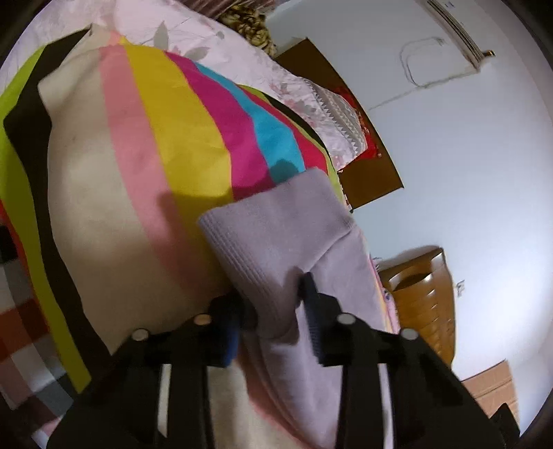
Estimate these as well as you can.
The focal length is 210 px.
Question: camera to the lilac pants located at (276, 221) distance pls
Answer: 0.13 m.

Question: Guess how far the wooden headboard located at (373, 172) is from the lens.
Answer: 1.48 m.

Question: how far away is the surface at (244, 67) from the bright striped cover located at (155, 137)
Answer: 0.46 m.

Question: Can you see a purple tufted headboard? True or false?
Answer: False.

